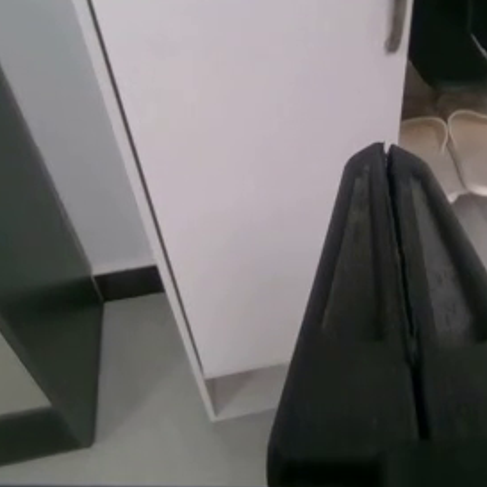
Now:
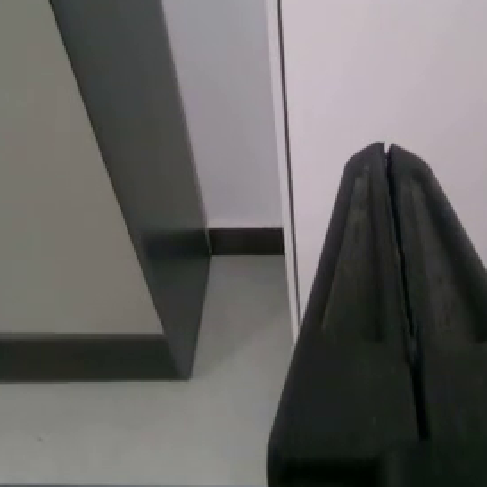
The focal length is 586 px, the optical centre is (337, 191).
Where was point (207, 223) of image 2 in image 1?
[92, 270]
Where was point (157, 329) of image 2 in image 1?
[41, 400]
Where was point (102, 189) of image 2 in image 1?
out of view
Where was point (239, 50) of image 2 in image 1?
[91, 86]
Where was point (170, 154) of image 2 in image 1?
[28, 209]
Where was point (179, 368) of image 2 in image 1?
[77, 436]
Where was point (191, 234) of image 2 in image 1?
[74, 284]
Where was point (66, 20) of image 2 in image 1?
out of view
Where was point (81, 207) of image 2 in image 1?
out of view
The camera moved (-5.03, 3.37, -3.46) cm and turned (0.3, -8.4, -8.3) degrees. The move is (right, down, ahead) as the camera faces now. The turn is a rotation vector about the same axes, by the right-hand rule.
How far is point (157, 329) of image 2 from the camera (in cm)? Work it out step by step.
Match in image 1: (41, 400)
Lens distortion: small
Without the rotation = (41, 400) rotated by (-0.3, 8.4, 8.3) degrees = (117, 354)
Shift in x = 117 − 157 = -40 px
Pixels from centre = 117 − 337 = -220 px
Depth = (focal length × move right − pixels from centre × move ahead) / shift = (586 × (-5.03) − (-220) × (-3.46)) / (-40) = (-2947.58 − 761.2) / (-40) = -3708.78 / (-40) = 92.7 cm
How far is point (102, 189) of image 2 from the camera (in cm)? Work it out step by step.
Match in image 1: out of view, so can't triangulate
Depth by eye ≈ 70.3 cm
